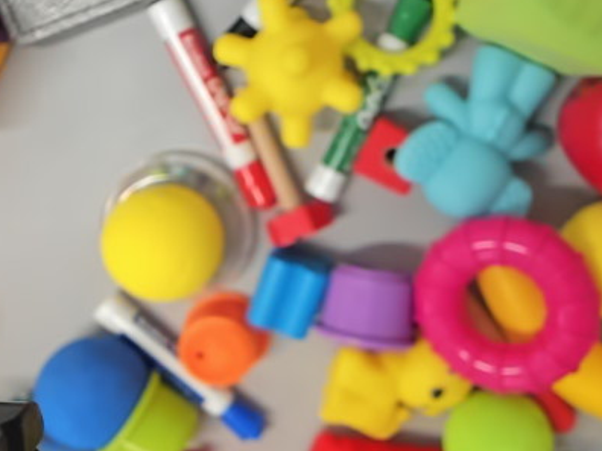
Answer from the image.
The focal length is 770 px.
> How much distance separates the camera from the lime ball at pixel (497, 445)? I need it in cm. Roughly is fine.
41 centimetres
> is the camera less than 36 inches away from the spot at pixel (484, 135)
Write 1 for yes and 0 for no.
1
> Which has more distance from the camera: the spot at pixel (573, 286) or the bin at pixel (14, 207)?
the bin at pixel (14, 207)
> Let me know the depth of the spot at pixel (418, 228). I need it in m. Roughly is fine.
0.44 metres
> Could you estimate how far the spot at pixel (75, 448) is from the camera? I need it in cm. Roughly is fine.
46 centimetres
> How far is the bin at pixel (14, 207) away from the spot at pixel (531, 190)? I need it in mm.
297 millimetres
